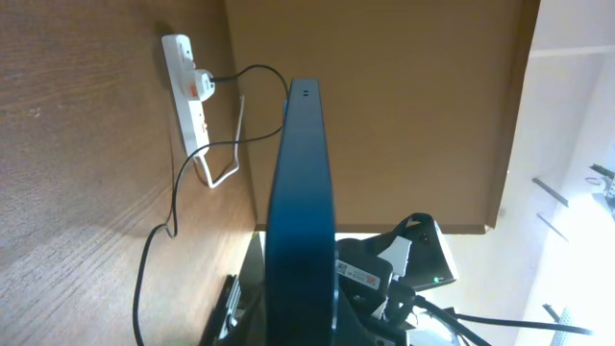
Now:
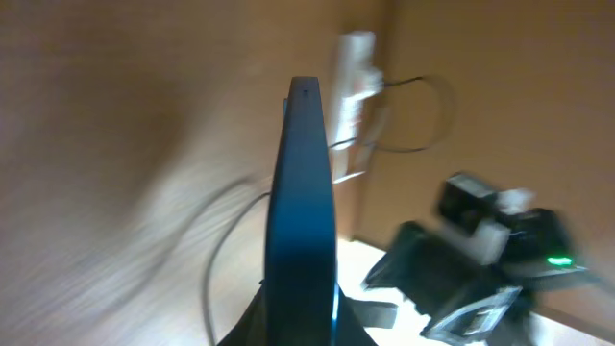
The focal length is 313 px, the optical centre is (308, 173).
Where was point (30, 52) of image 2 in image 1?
out of view
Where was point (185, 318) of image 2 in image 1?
out of view
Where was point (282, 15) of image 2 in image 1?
[60, 36]
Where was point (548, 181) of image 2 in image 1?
[399, 128]
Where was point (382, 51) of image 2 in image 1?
[224, 41]
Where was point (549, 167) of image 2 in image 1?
[397, 116]
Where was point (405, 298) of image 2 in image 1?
hidden
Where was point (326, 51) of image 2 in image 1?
[145, 60]
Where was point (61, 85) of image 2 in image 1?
out of view
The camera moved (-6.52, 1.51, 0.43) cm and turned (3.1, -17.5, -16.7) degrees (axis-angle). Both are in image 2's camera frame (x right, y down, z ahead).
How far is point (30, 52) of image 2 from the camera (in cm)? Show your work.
Same point in image 1: out of view, so can't triangulate
Depth ~ 15.6 cm
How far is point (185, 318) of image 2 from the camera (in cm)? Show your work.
Same point in image 1: out of view, so can't triangulate
Depth ~ 32.6 cm
